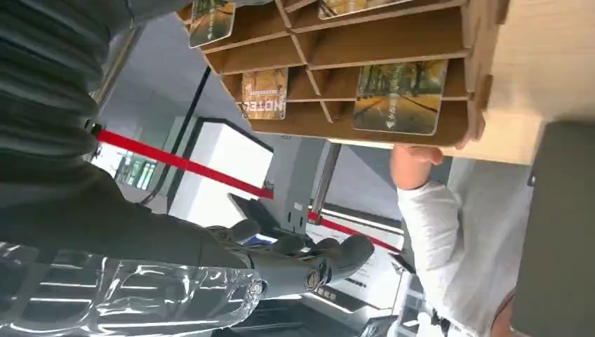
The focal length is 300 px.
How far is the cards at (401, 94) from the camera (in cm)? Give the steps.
Physical size ~ 5.1 cm
Edges: (357, 90), (441, 98)
Size in pixels = sqrt((441 - 357)**2 + (98 - 90)**2) = 84 px
Depth = focal length * physical size / size in pixels = 300 * 5.1 / 84 = 18.2 cm
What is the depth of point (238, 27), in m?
0.216
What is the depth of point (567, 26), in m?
0.224
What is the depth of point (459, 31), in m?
0.150
